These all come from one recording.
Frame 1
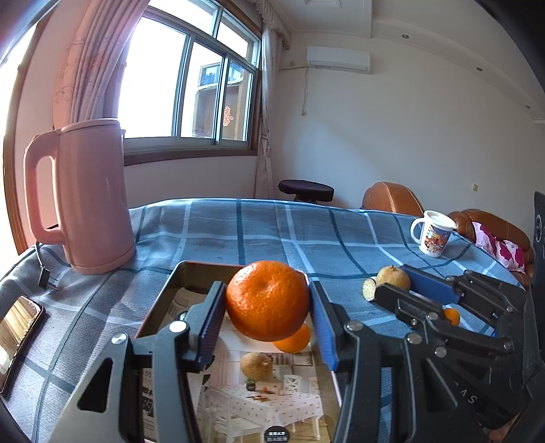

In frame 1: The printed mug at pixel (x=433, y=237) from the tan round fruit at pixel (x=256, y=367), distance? 0.499 m
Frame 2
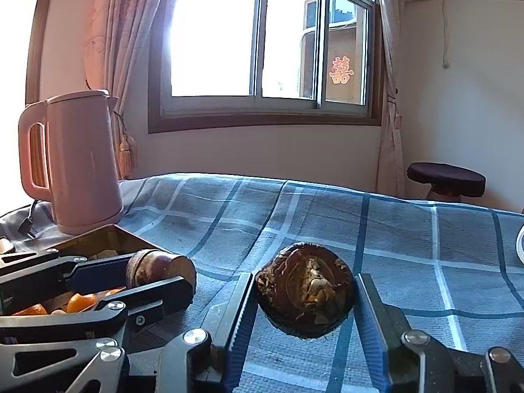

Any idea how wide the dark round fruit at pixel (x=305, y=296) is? 0.037 m
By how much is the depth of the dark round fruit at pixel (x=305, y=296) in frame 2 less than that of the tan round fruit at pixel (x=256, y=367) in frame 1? 0.039 m
